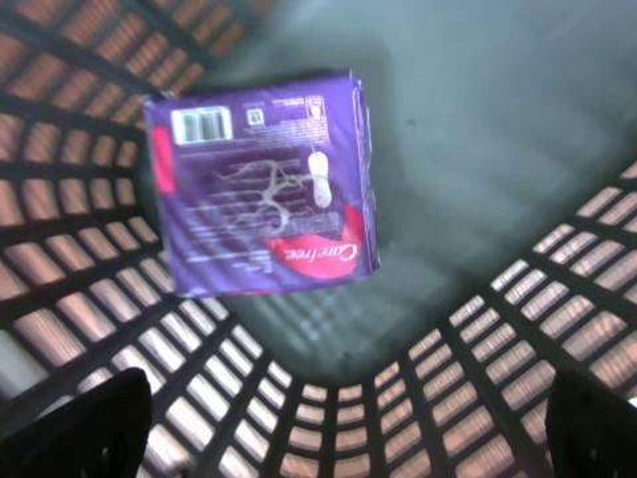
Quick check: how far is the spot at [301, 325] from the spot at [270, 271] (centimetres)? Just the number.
7.6

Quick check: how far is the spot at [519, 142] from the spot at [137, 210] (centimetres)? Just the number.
26.3

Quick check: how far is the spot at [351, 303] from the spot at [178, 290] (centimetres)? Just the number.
11.9

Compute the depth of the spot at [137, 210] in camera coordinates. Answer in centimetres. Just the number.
29.3

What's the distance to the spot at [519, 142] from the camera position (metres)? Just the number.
0.288

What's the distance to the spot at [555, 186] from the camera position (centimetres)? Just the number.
28.5

